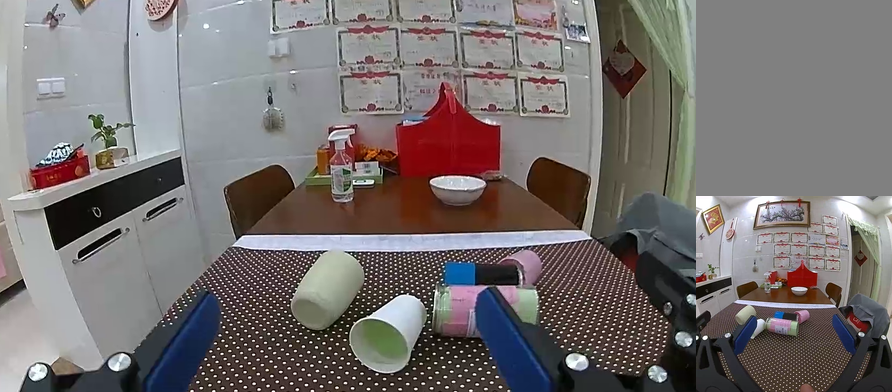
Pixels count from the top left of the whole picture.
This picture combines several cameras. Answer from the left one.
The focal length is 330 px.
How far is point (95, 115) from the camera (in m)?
1.25
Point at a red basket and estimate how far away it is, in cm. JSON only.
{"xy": [446, 145], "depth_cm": 121.8}
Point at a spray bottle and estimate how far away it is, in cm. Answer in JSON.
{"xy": [340, 174], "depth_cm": 96.2}
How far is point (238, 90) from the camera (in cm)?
144.7
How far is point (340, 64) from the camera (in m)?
1.36
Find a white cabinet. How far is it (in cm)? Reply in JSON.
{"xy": [108, 228], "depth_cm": 100.5}
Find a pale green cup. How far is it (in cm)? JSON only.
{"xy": [327, 289], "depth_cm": 40.6}
